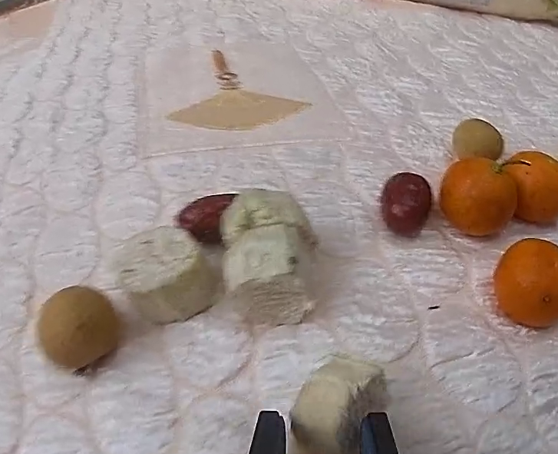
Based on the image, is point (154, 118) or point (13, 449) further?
point (154, 118)

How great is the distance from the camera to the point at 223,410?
5.30 inches

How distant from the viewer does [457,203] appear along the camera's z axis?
17.6cm

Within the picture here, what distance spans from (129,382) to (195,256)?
1.83 inches

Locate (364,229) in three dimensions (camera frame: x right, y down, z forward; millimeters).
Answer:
(34, 1, 189)

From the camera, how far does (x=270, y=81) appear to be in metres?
0.277

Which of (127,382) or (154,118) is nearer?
(127,382)

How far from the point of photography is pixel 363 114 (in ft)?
0.824

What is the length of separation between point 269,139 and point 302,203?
5.0cm

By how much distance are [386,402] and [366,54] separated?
24.6cm

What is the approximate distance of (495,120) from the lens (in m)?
0.254

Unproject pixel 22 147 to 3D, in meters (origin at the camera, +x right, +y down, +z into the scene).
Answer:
(-0.147, -0.052, 0.242)

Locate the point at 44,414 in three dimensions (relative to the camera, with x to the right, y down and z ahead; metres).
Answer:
(-0.079, 0.057, 0.133)

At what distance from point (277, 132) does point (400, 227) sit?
88 millimetres

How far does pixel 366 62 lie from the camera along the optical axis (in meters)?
0.297

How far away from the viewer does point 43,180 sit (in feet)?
0.711

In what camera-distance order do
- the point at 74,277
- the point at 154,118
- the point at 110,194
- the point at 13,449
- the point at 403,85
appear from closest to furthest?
1. the point at 13,449
2. the point at 74,277
3. the point at 110,194
4. the point at 154,118
5. the point at 403,85

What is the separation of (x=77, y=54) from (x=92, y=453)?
304mm

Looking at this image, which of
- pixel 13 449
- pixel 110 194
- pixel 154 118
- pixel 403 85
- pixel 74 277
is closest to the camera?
pixel 13 449

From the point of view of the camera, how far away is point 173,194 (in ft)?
0.673

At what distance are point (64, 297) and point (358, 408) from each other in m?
0.096

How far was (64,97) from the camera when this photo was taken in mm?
279

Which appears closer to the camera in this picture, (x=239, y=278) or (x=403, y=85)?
(x=239, y=278)
